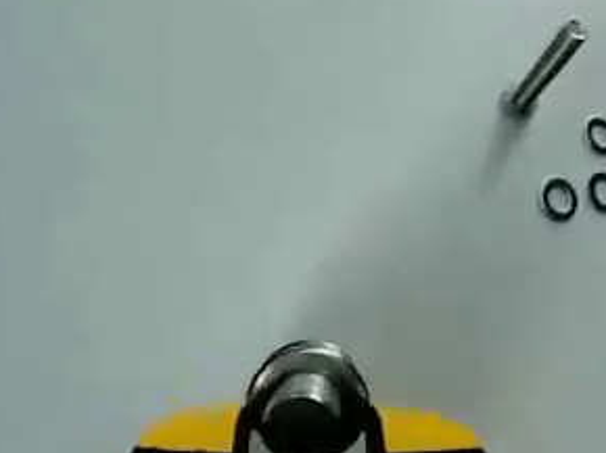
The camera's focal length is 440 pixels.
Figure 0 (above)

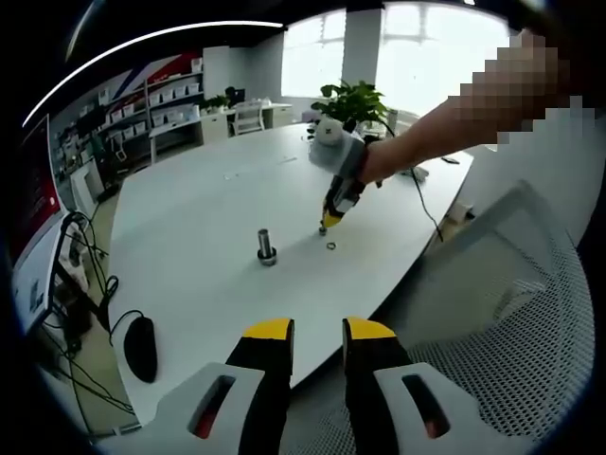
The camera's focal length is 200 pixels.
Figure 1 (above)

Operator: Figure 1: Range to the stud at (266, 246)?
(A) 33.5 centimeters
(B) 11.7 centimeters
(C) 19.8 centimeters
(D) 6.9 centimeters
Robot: A
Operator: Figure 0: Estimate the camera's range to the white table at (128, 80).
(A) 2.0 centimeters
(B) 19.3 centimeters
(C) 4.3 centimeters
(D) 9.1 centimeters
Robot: B
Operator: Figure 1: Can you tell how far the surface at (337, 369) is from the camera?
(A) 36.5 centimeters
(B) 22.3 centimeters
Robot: B
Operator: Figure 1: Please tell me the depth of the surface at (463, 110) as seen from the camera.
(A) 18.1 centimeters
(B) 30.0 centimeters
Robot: A
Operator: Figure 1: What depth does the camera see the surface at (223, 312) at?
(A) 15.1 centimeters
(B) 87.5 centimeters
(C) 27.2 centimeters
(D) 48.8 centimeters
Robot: C
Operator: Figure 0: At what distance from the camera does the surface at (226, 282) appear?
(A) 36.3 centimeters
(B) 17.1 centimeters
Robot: B
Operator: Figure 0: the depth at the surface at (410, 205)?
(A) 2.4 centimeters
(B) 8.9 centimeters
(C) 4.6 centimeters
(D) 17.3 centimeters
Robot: D
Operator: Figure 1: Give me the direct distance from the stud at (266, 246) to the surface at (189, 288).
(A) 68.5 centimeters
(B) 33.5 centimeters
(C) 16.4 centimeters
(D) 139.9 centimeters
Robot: C
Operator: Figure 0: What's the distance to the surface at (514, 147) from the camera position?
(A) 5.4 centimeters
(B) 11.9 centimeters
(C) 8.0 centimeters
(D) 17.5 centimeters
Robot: D
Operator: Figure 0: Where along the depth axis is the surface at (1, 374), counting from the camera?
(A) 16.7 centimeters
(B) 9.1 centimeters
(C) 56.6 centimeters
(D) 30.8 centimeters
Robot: A
